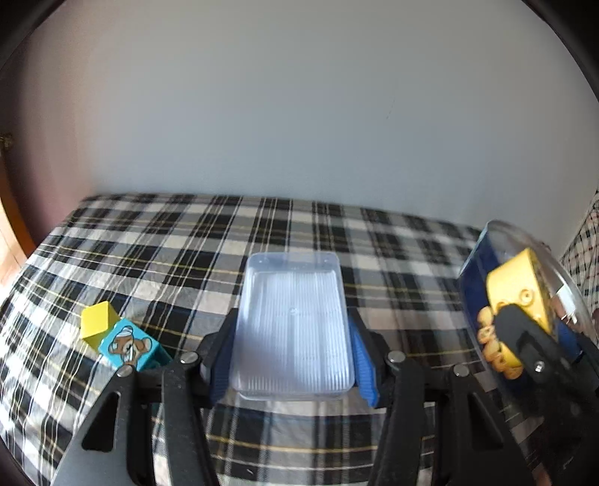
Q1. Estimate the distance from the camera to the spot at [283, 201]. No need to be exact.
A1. 308 millimeters

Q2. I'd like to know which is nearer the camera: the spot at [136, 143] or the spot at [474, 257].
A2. the spot at [474, 257]

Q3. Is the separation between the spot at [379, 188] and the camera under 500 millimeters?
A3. yes

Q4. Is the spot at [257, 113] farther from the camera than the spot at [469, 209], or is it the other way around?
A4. the spot at [469, 209]

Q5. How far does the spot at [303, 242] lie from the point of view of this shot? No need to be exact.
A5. 244 millimeters

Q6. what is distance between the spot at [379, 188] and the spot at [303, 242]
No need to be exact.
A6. 152 millimeters

